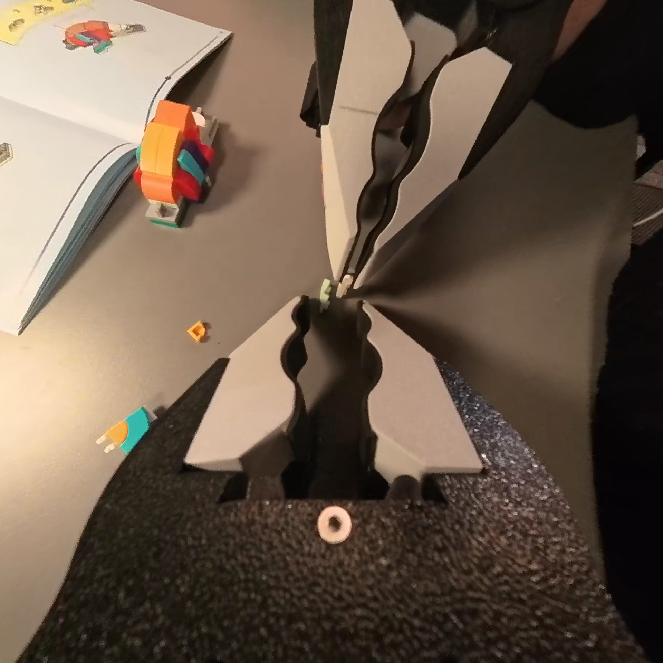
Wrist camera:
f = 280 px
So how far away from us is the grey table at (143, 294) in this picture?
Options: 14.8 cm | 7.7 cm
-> 14.8 cm
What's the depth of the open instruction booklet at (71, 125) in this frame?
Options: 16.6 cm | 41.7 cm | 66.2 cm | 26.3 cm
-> 16.6 cm
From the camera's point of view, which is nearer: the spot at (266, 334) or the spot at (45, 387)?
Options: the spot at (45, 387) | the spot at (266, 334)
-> the spot at (266, 334)
